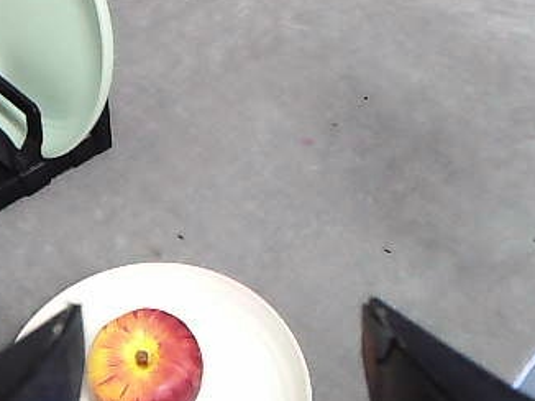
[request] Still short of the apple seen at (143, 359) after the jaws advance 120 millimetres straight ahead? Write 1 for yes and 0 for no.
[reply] 1
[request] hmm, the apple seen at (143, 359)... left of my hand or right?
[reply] Left
